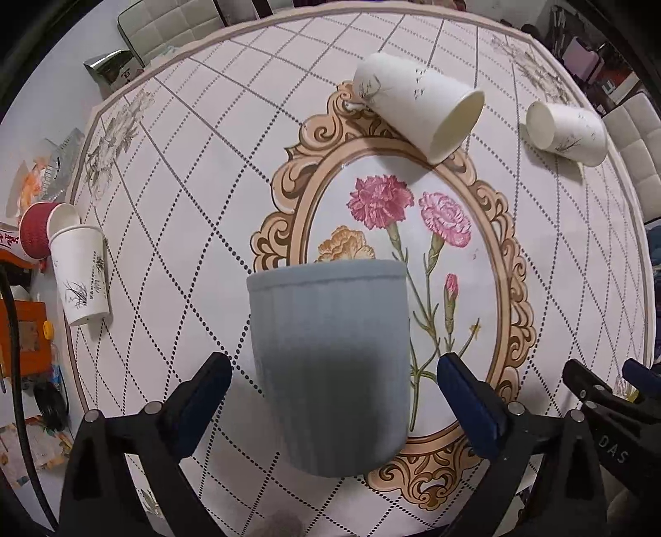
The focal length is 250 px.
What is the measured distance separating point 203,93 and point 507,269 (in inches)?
14.10

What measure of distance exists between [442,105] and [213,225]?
0.189m

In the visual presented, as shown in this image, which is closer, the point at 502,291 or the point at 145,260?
the point at 502,291

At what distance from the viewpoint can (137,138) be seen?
0.682ft

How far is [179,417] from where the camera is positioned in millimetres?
63

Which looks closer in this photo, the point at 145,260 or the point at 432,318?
the point at 432,318

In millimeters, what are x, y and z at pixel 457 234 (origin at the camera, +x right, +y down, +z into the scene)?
(95, -35, 174)

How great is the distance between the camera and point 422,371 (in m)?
0.166

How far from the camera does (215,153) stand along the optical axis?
0.194 m

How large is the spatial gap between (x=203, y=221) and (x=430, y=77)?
0.680 feet

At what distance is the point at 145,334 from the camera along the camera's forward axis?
184 millimetres

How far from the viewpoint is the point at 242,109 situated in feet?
0.646

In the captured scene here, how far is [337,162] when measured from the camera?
184mm

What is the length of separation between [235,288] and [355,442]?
0.135 m

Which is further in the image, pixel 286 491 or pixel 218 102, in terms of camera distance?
pixel 218 102

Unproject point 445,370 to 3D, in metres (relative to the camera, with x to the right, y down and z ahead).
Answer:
(0.052, 0.041, 0.103)

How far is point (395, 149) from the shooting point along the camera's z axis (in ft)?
0.600

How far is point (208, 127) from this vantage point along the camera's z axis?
0.649 ft

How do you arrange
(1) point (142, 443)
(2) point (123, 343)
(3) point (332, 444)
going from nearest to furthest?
(1) point (142, 443)
(3) point (332, 444)
(2) point (123, 343)

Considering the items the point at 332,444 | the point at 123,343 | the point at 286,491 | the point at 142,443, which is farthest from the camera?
the point at 123,343

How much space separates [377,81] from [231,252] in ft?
0.561

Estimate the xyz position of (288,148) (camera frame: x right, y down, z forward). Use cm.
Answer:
(-3.7, -11.1, 18.9)

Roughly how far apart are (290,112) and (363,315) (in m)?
0.198
